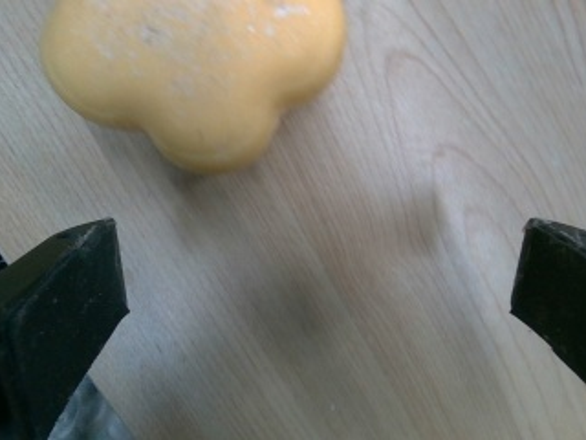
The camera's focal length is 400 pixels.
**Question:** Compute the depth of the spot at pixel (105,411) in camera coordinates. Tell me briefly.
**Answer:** Approximately 0.130 m.

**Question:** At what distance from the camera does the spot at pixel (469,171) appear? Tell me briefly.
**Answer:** Approximately 0.119 m.

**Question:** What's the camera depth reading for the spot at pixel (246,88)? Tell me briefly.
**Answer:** I'd say 0.081 m.

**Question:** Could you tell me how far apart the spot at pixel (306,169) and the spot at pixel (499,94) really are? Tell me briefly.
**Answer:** Best guess: 0.060 m.

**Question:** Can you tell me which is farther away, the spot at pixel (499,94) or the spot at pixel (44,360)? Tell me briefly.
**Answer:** The spot at pixel (499,94).

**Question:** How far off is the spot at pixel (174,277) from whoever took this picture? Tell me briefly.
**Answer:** Looks like 0.122 m.

